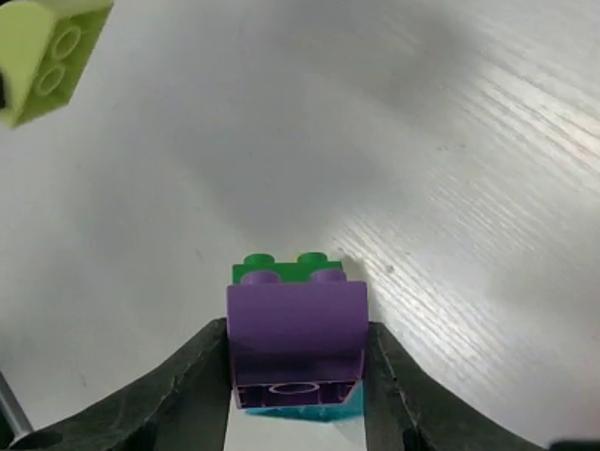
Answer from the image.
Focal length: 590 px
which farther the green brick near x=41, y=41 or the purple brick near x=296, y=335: The green brick
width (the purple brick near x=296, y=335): 3.1 centimetres
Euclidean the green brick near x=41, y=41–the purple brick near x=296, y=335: 12.2 centimetres
